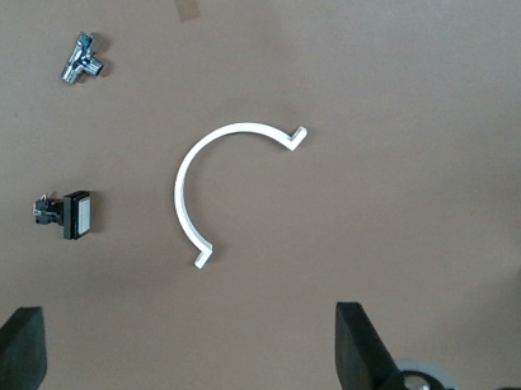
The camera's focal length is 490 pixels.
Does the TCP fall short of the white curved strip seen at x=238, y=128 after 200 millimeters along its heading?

yes

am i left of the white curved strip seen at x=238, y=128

yes

